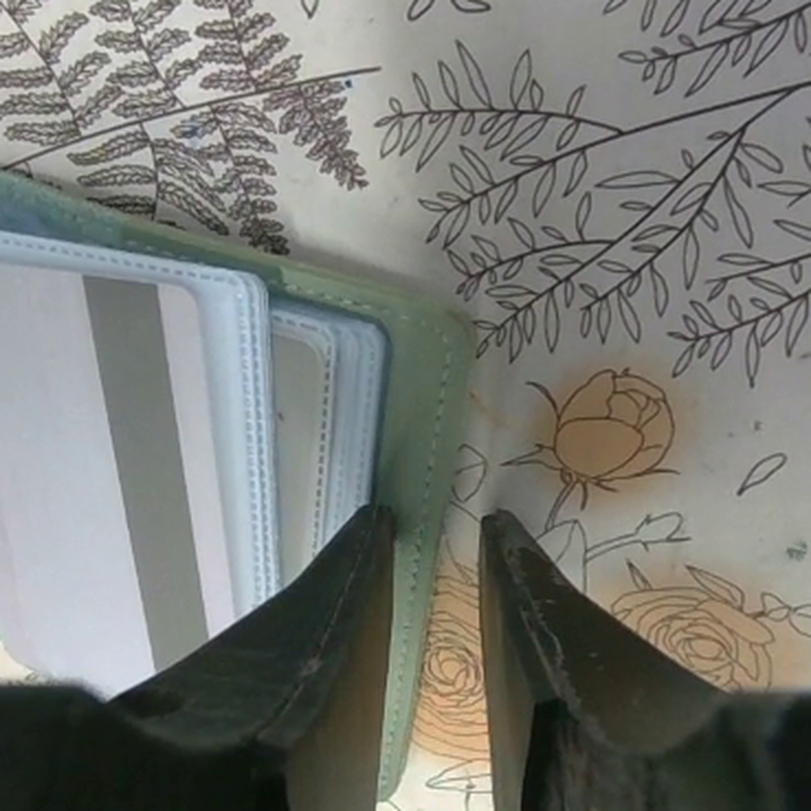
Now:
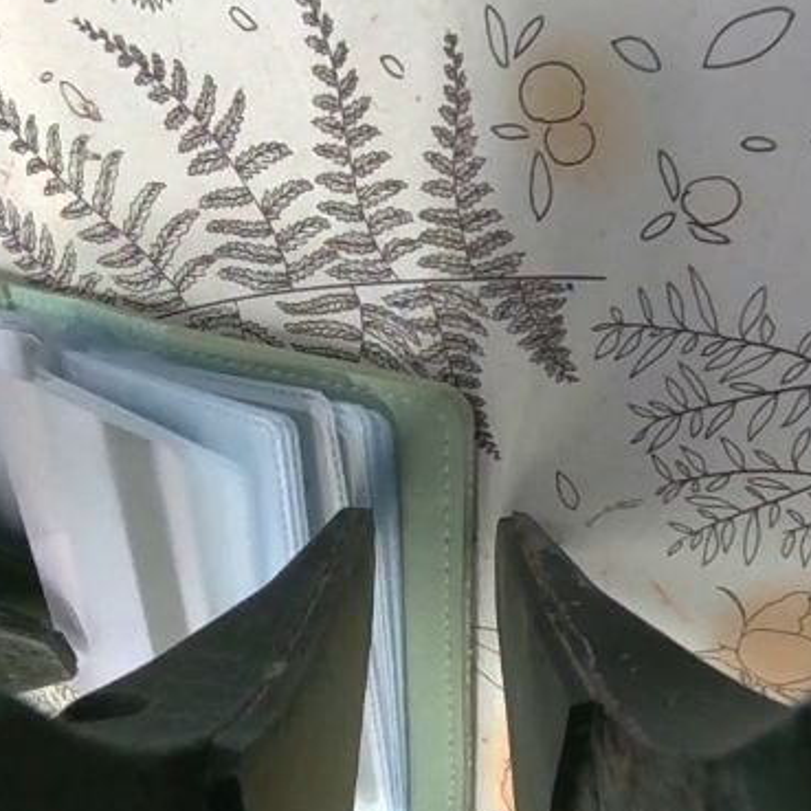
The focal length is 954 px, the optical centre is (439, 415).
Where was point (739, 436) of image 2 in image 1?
[526, 214]
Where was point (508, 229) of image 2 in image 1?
[283, 32]
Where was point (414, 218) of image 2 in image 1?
[191, 36]
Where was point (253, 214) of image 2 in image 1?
[32, 60]
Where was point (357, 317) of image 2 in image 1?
[148, 156]
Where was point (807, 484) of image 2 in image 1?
[595, 253]
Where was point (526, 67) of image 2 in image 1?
out of view
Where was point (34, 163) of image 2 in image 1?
out of view
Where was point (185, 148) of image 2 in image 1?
out of view
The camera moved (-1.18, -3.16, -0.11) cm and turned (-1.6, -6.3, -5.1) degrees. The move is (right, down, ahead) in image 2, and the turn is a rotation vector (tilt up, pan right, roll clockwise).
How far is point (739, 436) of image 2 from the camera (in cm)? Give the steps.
In image 1: (526, 214)
Lens distortion: small
Corrected for the turn = (526, 214) rotated by (1.6, 6.3, 5.1) degrees = (653, 196)
Disparity in y = 196 − 436 = -240 px
Pixels from centre = 196 − 415 = -219 px
Depth = (focal length × move down − pixels from centre × move ahead) / disparity = (954 × (-3.16) − (-219) × (-0.11)) / (-240) = (-3014.64 − 24.09) / (-240) = -3038.73 / (-240) = 12.7 cm
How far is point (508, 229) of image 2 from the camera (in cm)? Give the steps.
In image 1: (283, 32)
Lens distortion: small
Corrected for the turn = (283, 32) rotated by (1.6, 6.3, 5.1) degrees = (424, -3)
Disparity in y = -3 − 229 = -232 px
Pixels from centre = -3 − 415 = -418 px
Depth = (focal length × move down − pixels from centre × move ahead) / disparity = (954 × (-3.16) − (-418) × (-0.11)) / (-232) = (-3014.64 − 45.98) / (-232) = -3060.62 / (-232) = 13.2 cm
